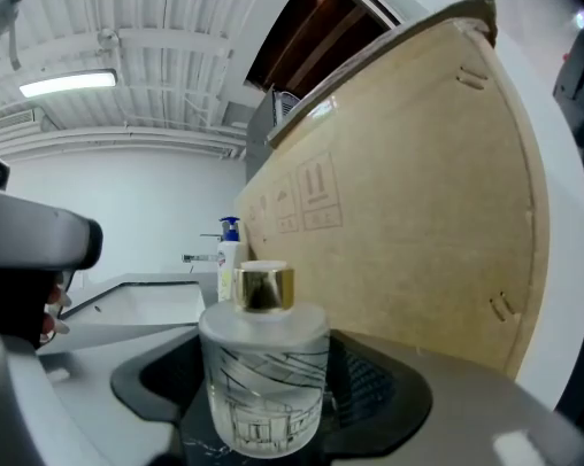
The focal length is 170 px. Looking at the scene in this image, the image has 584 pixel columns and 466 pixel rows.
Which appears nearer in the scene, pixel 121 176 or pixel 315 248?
pixel 315 248

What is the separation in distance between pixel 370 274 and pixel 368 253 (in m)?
0.018

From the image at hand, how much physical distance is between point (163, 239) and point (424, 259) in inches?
105.15

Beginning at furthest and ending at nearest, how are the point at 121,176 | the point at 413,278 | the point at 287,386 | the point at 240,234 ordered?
1. the point at 121,176
2. the point at 240,234
3. the point at 413,278
4. the point at 287,386

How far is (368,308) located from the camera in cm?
13.6

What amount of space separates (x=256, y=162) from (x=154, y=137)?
1908 mm

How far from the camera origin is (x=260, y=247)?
1.027ft

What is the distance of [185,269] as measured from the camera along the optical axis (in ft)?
7.021

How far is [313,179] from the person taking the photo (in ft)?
0.570

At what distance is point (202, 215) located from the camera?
2361mm

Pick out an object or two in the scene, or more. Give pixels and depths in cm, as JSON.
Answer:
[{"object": "bottle", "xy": [266, 357], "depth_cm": 5.4}]

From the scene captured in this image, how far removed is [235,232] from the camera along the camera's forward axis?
0.369m

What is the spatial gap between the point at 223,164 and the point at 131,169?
4.666 feet

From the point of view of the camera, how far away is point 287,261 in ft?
0.766

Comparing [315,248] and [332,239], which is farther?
[315,248]

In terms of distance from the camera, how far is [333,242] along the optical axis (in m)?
0.163

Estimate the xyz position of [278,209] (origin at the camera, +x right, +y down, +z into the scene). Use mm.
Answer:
(-18, -33, 238)

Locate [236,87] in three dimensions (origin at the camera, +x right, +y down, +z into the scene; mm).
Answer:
(-523, -1532, 1470)
